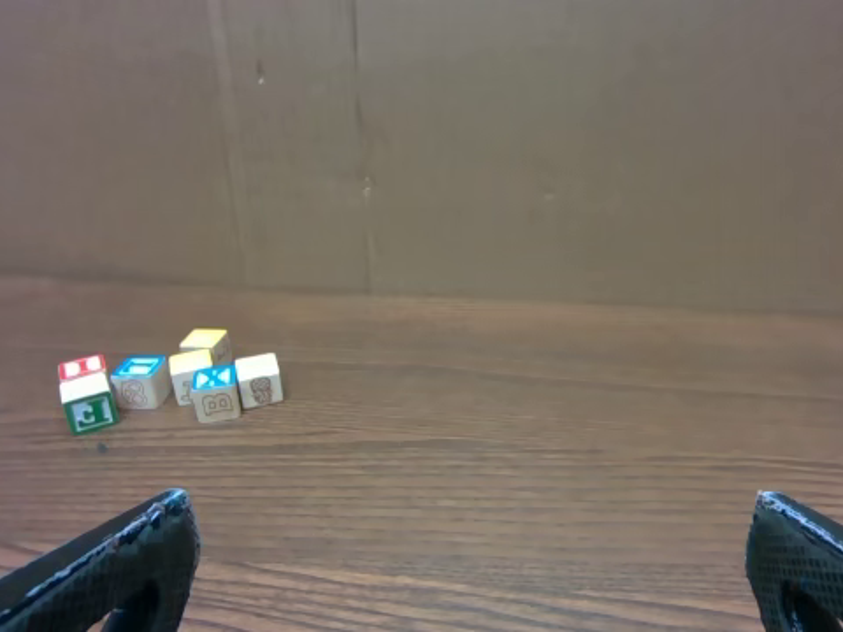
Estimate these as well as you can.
Q: the pale block located at 215,394, width
(A) 3.2 cm
(B) 5.8 cm
A: A
Q: the dog block located at 257,367, width
(A) 2.0 cm
(B) 3.0 cm
A: B
Q: How long would a straight line from the dog block located at 257,367 to the pale block located at 215,394 be?
(A) 2.6 cm
(B) 3.8 cm
A: B
